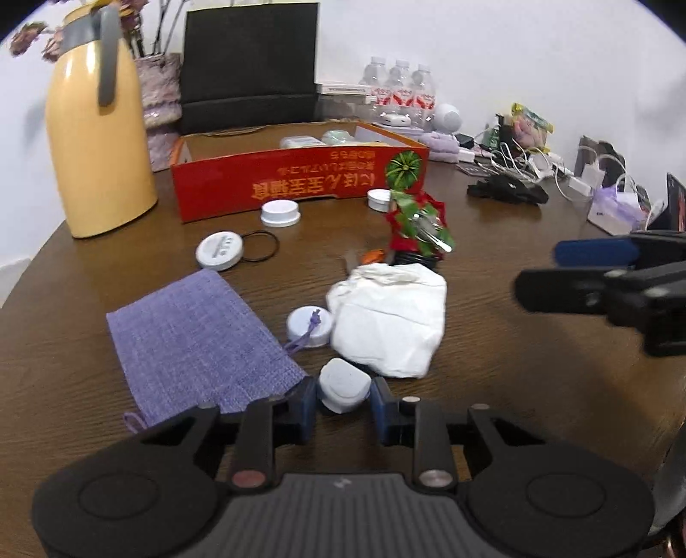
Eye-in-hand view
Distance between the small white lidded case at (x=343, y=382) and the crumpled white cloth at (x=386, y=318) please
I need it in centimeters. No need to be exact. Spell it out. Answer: six centimetres
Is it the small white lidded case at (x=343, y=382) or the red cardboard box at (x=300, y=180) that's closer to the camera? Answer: the small white lidded case
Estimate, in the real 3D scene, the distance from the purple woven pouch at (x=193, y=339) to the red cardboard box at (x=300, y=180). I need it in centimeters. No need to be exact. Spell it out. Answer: twenty-three centimetres
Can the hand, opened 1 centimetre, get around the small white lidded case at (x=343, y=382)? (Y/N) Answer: N
